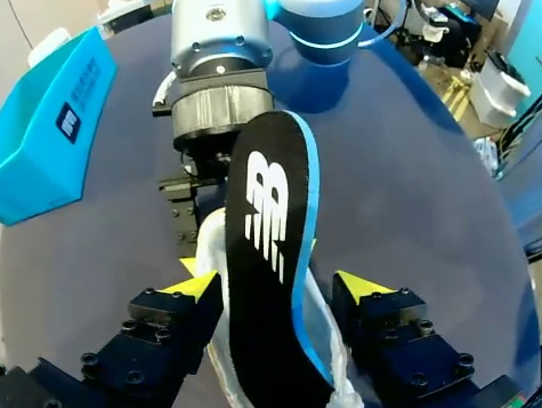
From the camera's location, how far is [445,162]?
0.285m

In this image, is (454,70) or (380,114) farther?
(454,70)

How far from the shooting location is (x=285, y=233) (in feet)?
0.289

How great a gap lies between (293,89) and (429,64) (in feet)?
6.775

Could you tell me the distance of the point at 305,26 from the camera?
203 millimetres

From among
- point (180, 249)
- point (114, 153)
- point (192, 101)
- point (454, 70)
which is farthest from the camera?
point (454, 70)

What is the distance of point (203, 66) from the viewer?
16.5 centimetres

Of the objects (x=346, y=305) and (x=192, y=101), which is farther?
(x=192, y=101)

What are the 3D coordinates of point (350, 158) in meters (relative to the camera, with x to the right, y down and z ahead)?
(0.103, -0.058, 0.296)

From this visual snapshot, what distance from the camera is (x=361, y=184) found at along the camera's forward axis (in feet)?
0.919

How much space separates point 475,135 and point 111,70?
2.040 m

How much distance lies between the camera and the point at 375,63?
14.93 inches

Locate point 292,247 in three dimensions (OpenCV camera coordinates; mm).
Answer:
(8, 16, 88)

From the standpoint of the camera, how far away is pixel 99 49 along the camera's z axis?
34.6cm

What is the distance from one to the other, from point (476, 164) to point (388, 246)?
0.227 meters

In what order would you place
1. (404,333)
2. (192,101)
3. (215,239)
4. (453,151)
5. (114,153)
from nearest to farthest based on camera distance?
1. (404,333)
2. (192,101)
3. (215,239)
4. (453,151)
5. (114,153)

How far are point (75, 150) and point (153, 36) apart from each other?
0.429 metres

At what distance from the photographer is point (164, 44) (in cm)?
45.9

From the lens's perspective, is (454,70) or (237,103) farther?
(454,70)

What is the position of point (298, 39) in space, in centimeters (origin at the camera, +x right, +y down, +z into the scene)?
(3.2, -19.7, 24.1)

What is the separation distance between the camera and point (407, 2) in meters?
1.038

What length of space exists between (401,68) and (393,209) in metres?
0.318

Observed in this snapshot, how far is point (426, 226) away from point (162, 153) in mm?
365
